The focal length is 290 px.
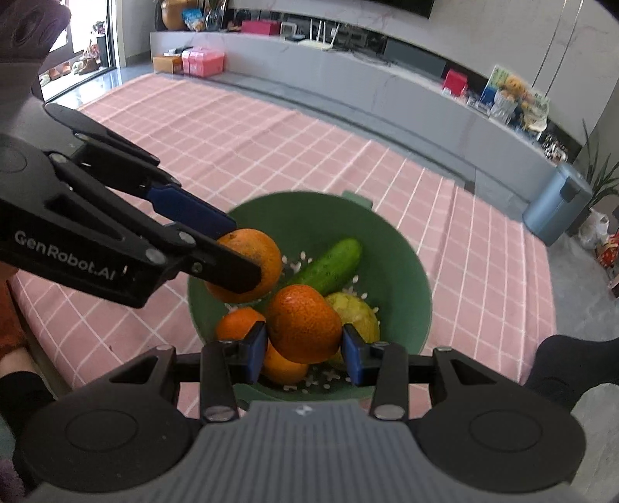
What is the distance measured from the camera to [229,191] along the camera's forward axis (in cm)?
38.1

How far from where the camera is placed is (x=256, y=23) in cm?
151.6

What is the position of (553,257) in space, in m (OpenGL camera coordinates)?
(1.282, 0.021, -1.095)

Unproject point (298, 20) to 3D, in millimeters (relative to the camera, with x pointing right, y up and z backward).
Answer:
(-57, 1660, -1485)

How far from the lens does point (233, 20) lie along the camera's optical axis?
5.460 ft

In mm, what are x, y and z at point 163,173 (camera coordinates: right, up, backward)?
(-82, 51, -146)

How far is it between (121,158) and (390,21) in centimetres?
188.2

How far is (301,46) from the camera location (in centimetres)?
140.2

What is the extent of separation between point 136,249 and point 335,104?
5.841 feet

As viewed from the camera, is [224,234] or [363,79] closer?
[224,234]

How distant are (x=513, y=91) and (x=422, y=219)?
1510 mm

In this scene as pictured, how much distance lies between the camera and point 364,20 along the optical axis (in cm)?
130.9

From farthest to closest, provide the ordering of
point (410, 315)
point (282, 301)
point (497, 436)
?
1. point (410, 315)
2. point (282, 301)
3. point (497, 436)

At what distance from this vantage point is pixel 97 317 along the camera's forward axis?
246 mm

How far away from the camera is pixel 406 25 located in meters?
1.22

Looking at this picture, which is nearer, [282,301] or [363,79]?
[282,301]

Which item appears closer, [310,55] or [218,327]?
[218,327]

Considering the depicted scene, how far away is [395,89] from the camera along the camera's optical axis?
1.35m

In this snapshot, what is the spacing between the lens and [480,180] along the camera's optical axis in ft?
4.40

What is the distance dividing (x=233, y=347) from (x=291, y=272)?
21.6 cm

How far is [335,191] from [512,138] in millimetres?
1412

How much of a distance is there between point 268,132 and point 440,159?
4.049 ft

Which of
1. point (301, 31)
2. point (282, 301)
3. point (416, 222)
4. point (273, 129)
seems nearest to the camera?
point (282, 301)
